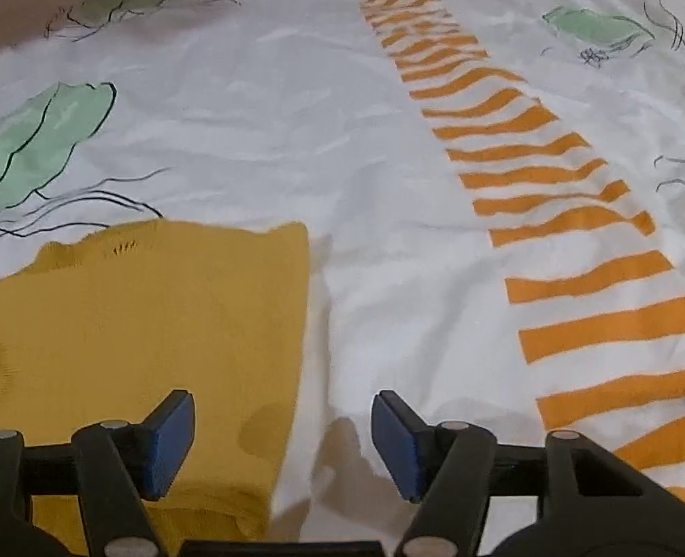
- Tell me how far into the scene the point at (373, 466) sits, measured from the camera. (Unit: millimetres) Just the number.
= 169
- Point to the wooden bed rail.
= wooden bed rail not found
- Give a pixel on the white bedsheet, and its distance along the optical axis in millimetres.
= (278, 125), 351 millimeters
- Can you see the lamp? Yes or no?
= no
